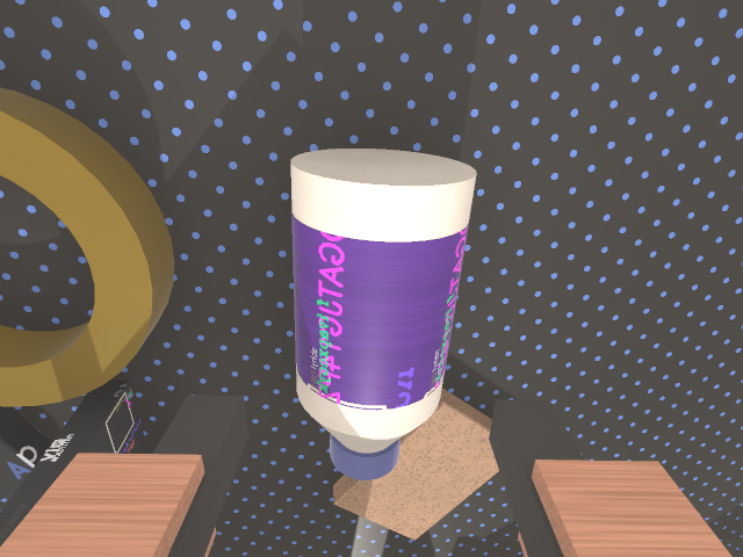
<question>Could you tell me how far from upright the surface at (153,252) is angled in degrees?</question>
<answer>0</answer>
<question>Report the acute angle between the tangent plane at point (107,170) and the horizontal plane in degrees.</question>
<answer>90</answer>
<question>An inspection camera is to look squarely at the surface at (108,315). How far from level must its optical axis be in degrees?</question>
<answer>90</answer>
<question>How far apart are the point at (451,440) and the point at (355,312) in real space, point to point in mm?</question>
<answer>119</answer>
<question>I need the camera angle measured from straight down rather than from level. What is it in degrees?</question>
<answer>27</answer>
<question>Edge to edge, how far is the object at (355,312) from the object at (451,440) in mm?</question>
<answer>16</answer>
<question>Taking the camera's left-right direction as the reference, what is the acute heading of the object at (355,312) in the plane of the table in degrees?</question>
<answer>87</answer>
